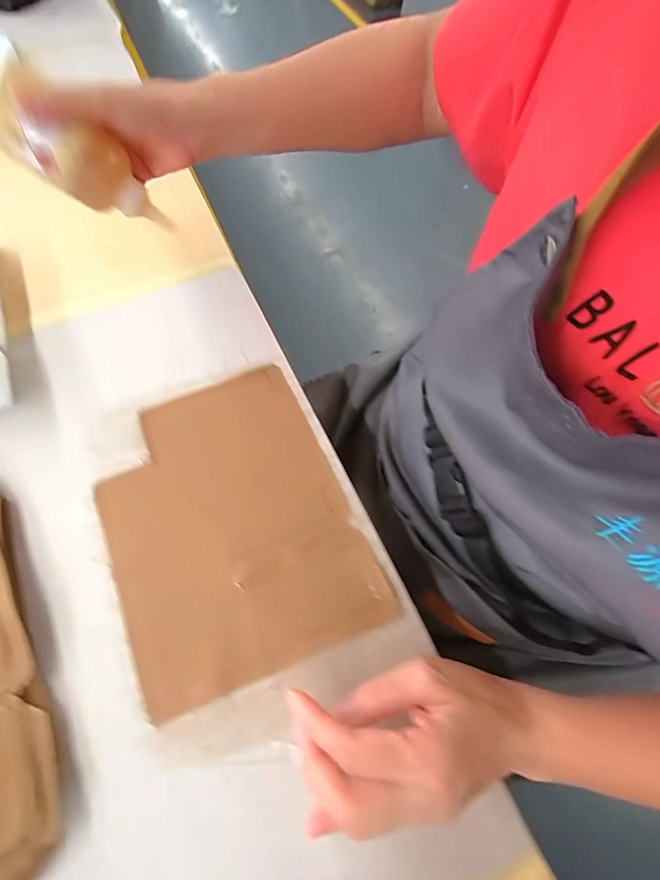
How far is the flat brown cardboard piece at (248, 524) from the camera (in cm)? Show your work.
Edge pixels: (153, 406), (273, 674)
True size: about 24.1 cm
Apparent size = sqrt((273 - 153)^2 + (674 - 406)^2) = 294 px
Focal length: about 390 px
Distance from the camera = focal length * true size / apparent size = 390 * 24.1 / 294 = 32.0 cm
